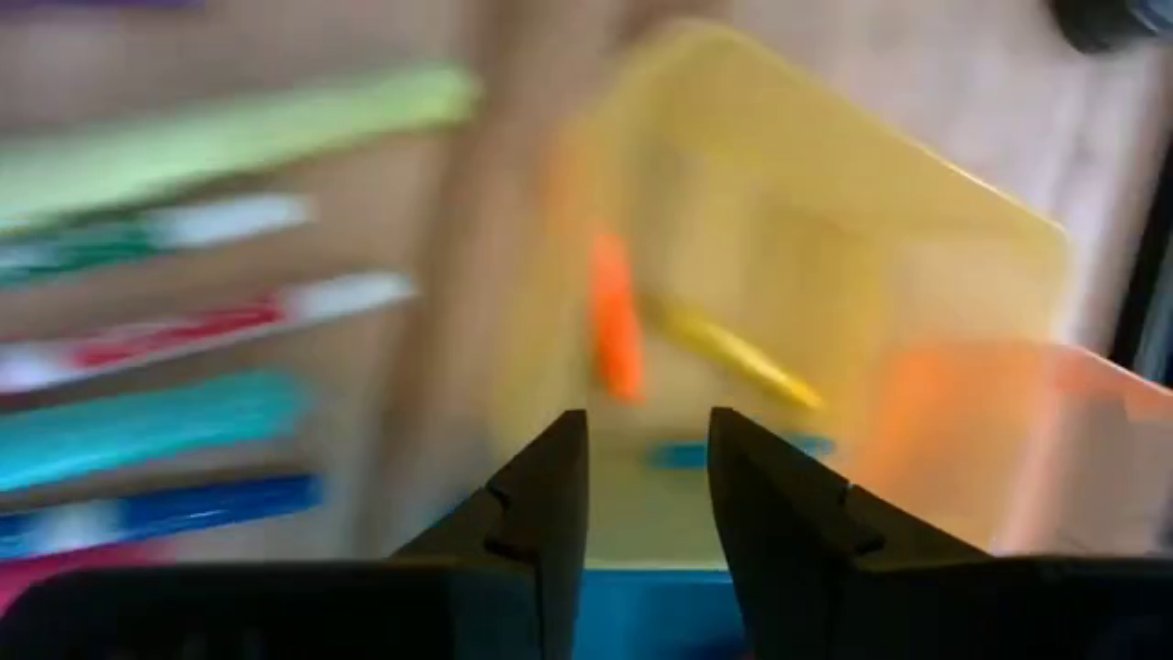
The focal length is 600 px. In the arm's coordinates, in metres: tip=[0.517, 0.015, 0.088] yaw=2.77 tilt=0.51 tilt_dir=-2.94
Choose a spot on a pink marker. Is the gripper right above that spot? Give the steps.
Pink marker: pixel (43, 365)
Spot straight below the gripper: (504, 368)
Offset right in the image ≈ -0.111 m
Offset up in the image ≈ 0.009 m
Image right, in the arm's axes = (cos(yaw), sin(yaw)) = (cos(2.77), sin(2.77)) = (-0.932, 0.363)
Image up, in the arm's axes = (-sin(yaw), cos(yaw)) = (-0.363, -0.932)
Move = offset right * image right + offset up * image up = -0.111 * (-0.932, 0.363) + 0.009 * (-0.363, -0.932) = (0.100, -0.049) m
Target = tip + move = (0.517, 0.015) + (0.100, -0.049) = (0.617, -0.034) m
Length of the move = sqrt(0.100^2 + (-0.049)^2) = 0.111 m
Lined up (within 0.02 m)? 0.111 >= 0.02, so no
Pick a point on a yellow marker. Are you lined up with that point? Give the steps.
Yellow marker: pixel (693, 330)
Spot straight below the gripper: (504, 368)
Offset right in the image ≈ 0.070 m
Offset up in the image ≈ 0.009 m
Image right, in the arm's axes = (cos(yaw), sin(yaw)) = (cos(2.77), sin(2.77)) = (-0.932, 0.363)
Image up, in the arm's axes = (-sin(yaw), cos(yaw)) = (-0.363, -0.932)
Move = offset right * image right + offset up * image up = 0.070 * (-0.932, 0.363) + 0.009 * (-0.363, -0.932) = (-0.069, 0.017) m
Target = tip + move = (0.517, 0.015) + (-0.069, 0.017) = (0.448, 0.032) m
Length of the move = sqrt((-0.069)^2 + 0.017^2) = 0.071 m
Lined up (within 0.02 m)? 0.071 >= 0.02, so no
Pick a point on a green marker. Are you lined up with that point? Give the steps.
Green marker: pixel (129, 237)
Spot straight below the gripper: (504, 368)
Offset right in the image ≈ -0.093 m
Offset up in the image ≈ 0.038 m
Image right, in the arm's axes = (cos(yaw), sin(yaw)) = (cos(2.77), sin(2.77)) = (-0.932, 0.363)
Image up, in the arm's axes = (-sin(yaw), cos(yaw)) = (-0.363, -0.932)
Move = offset right * image right + offset up * image up = -0.093 * (-0.932, 0.363) + 0.038 * (-0.363, -0.932) = (0.073, -0.069) m
Target = tip + move = (0.517, 0.015) + (0.073, -0.069) = (0.590, -0.054) m
Length of the move = sqrt(0.073^2 + (-0.069)^2) = 0.100 m
Lined up (within 0.02 m)? 0.100 >= 0.02, so no
